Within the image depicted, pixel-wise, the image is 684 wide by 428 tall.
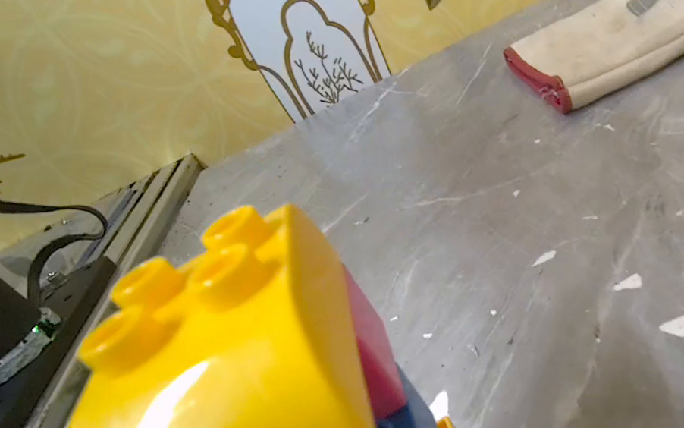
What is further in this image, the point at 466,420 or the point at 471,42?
the point at 471,42

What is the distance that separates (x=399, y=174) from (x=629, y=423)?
21.6cm

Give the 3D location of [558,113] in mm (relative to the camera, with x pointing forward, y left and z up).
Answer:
(271, -117, 53)

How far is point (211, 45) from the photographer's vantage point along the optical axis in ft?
1.983

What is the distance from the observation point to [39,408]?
1.040 ft

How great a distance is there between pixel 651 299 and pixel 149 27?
0.558m

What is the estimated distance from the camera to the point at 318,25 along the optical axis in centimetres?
58.6

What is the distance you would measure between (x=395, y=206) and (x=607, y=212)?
0.403ft

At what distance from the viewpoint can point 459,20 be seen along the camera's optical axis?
0.569m

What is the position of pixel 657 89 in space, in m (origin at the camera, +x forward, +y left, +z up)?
(0.237, -0.157, 0.062)

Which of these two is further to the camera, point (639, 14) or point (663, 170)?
point (639, 14)

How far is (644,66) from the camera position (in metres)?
0.254

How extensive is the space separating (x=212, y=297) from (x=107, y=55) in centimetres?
58.4

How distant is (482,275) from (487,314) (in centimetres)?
2.2

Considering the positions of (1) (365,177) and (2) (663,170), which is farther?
(1) (365,177)

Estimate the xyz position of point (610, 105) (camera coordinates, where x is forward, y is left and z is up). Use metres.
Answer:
(0.250, -0.137, 0.055)

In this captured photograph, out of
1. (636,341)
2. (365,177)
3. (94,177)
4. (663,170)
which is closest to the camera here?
(636,341)

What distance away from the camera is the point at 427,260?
230mm

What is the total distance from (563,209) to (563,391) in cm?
9.1

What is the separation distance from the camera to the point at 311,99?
0.613m

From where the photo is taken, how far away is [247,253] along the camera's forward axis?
0.084 metres

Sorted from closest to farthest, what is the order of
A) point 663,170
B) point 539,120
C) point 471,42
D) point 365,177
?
1. point 663,170
2. point 539,120
3. point 365,177
4. point 471,42

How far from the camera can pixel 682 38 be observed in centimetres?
24.9
